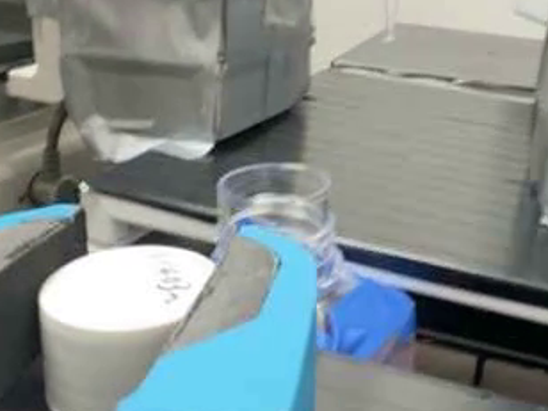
Query: Please report the distance between the lens and the point at (210, 64).
Result: Approximately 14 in.
Query: From where this photo was taken, how far away is the point at (497, 173)?
Result: Approximately 14 in.
Query: Compare the point at (491, 271) with the point at (440, 22): which one is closer to the camera?
Result: The point at (491, 271).
Query: Checking: how far is the point at (468, 164) from my camera right now?
Result: Approximately 14 in.
Query: Could you estimate how far the point at (77, 47) is from the camera?
Result: Approximately 15 in.
Query: From this vantage point, how far off is the point at (451, 219)?
Result: Approximately 12 in.
Query: Please estimate how far the point at (497, 173) lies from the point at (77, 47).
Result: Approximately 8 in.
